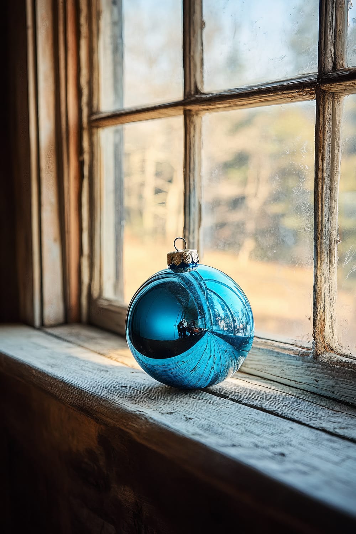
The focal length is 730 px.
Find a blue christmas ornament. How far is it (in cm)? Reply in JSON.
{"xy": [190, 323], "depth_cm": 45.2}
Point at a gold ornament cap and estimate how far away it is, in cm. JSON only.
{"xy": [182, 255], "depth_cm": 47.5}
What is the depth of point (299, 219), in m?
0.50
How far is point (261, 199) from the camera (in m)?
0.53
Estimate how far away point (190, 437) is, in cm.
41.9
